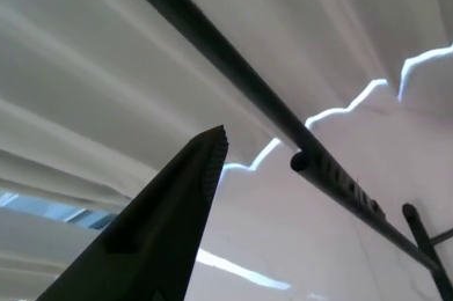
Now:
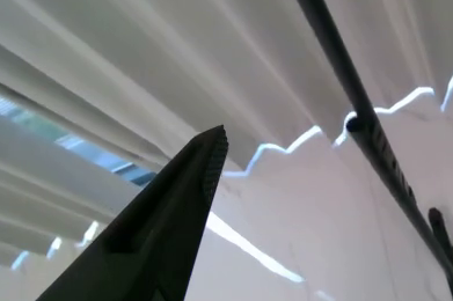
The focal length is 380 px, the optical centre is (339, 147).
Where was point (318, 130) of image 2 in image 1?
[277, 142]
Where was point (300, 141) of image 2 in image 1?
[262, 156]
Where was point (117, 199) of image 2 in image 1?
[79, 249]
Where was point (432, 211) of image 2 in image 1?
[406, 206]
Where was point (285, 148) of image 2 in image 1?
[248, 166]
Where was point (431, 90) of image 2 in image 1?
[385, 82]
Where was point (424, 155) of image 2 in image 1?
[389, 150]
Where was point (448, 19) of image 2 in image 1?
[390, 9]
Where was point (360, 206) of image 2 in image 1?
[334, 213]
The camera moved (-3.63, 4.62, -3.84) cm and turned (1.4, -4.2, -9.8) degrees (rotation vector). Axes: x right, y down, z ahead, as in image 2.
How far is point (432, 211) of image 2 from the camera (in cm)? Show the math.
Match in image 1: (406, 206)
Lens distortion: small
Corrected for the turn = (406, 206) rotated by (-1.4, 4.2, 9.8) degrees = (423, 230)
Parallax in y = 230 - 211 = 19 px
Pixels from centre = 230 - 147 = 83 px
Depth = (focal length · move down - pixels from centre · move ahead) / parallax = (380 · 4.62 - 83 · (-3.84)) / 19 = (1755.6 - (-318.72)) / 19 = 2074.32 / 19 = 109.2 cm
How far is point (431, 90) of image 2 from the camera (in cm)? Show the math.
Match in image 1: (385, 82)
Lens distortion: small
Corrected for the turn = (385, 82) rotated by (-1.4, 4.2, 9.8) degrees = (423, 102)
Parallax in y = 102 - 90 = 12 px
Pixels from centre = 102 - 147 = -45 px
Depth = (focal length · move down - pixels from centre · move ahead) / parallax = (380 · 4.62 - (-45) · (-3.84)) / 12 = (1755.6 - 172.8) / 12 = 1582.8 / 12 = 131.9 cm
